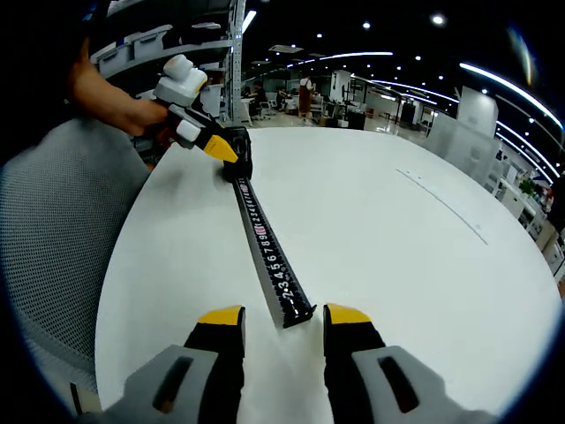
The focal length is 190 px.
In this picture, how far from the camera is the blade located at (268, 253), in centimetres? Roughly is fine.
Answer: approx. 17 cm
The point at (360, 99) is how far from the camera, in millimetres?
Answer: approx. 4625 mm
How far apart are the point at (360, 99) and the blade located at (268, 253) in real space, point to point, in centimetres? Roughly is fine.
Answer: approx. 627 cm
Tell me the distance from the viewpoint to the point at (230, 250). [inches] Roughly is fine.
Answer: approx. 7 in
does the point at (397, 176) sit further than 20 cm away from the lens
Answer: yes
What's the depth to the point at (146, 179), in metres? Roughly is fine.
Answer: approx. 0.33 m
